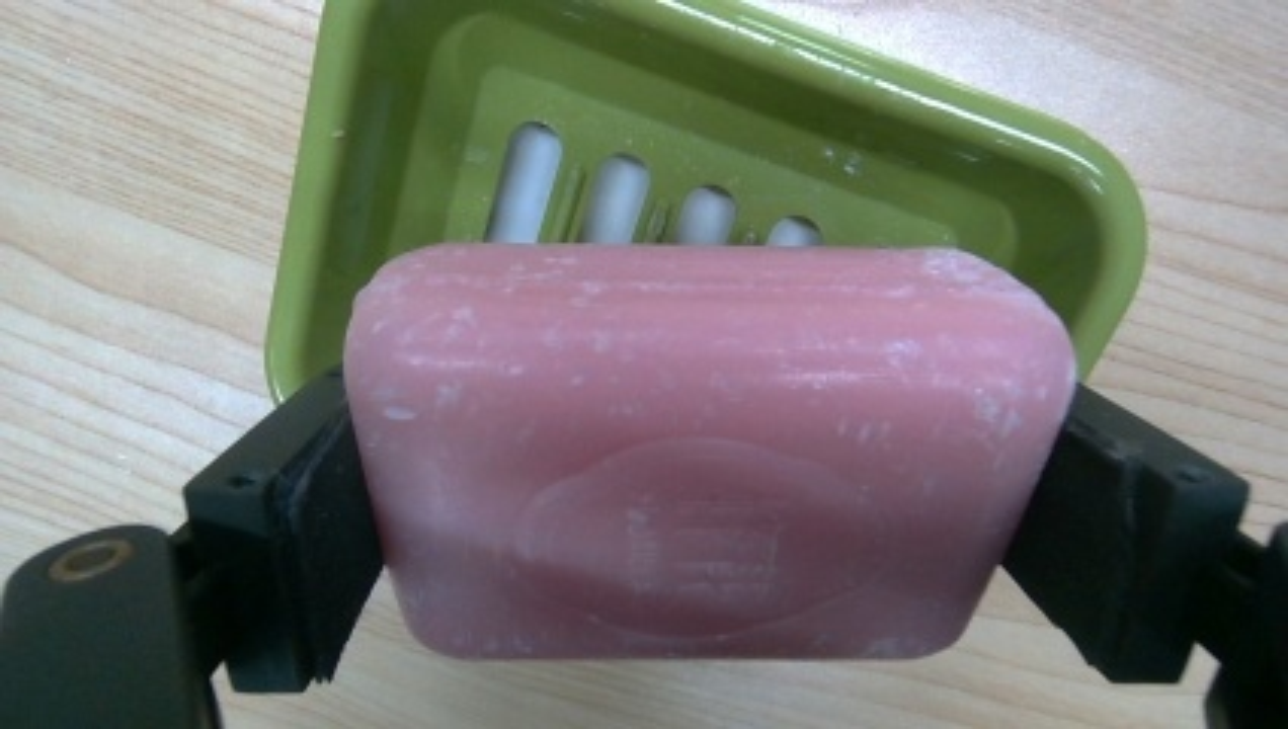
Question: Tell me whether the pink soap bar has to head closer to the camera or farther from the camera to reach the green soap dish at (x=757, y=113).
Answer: farther

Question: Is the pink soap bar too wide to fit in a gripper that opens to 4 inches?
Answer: No

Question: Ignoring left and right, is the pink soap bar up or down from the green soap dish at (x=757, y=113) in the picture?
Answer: down

